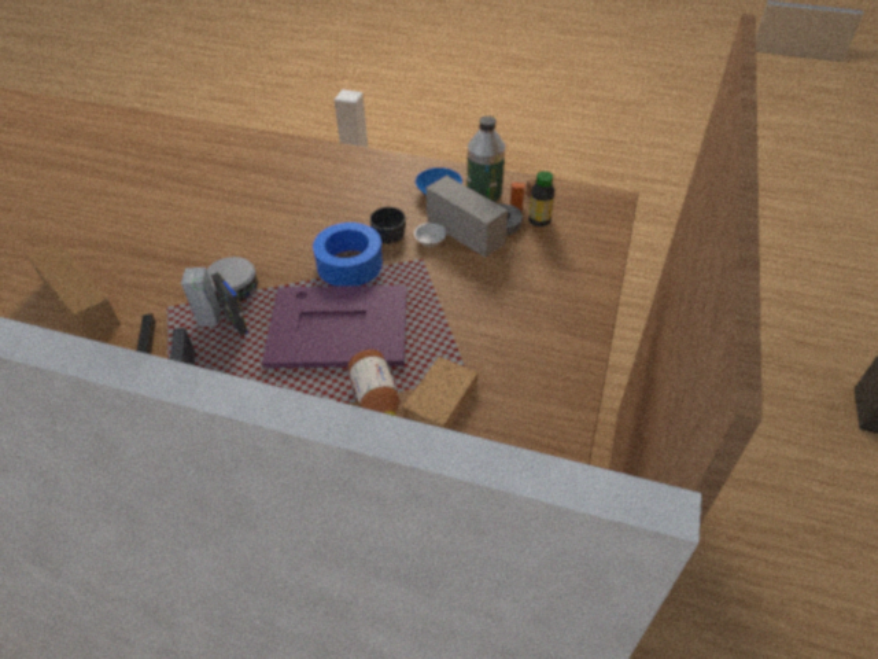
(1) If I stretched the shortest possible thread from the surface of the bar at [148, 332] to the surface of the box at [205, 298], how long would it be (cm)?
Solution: 6.9 centimetres
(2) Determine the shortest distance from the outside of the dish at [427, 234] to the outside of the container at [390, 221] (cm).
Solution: 1.9 centimetres
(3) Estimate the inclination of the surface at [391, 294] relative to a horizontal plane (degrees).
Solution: 0°
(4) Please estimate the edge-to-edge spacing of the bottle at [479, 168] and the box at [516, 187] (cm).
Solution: 1.8 centimetres
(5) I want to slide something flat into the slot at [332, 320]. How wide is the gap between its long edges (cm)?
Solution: 4.4 centimetres
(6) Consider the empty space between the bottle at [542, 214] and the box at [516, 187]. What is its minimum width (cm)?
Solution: 2.0 centimetres
